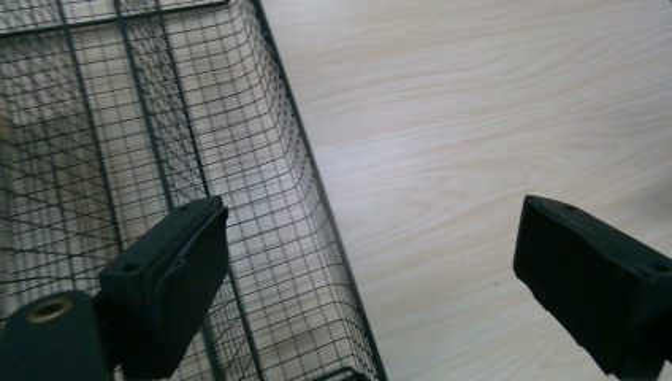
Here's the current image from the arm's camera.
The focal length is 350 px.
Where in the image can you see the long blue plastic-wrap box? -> Not in this picture.
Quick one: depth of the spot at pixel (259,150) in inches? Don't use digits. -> Twelve inches.
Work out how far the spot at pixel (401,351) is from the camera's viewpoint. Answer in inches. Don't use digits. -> Eleven inches.
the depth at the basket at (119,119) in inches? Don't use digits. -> Twelve inches.
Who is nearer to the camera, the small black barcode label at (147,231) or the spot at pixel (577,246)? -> Can't see any small black barcode label.
